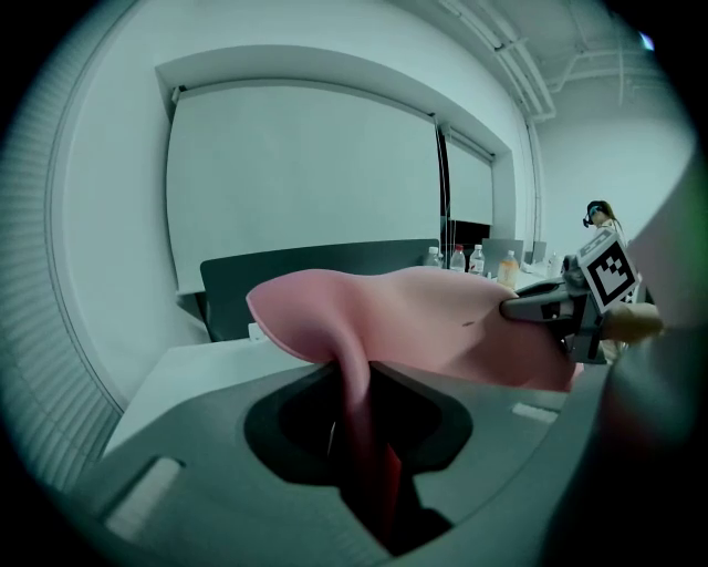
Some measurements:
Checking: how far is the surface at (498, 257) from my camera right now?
84.1 centimetres.
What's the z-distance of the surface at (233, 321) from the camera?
41.8 centimetres.
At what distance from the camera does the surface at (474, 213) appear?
106.2 centimetres.
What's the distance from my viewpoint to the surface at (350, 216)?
65.9 centimetres.
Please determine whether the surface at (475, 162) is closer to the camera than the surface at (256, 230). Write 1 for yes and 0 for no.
0
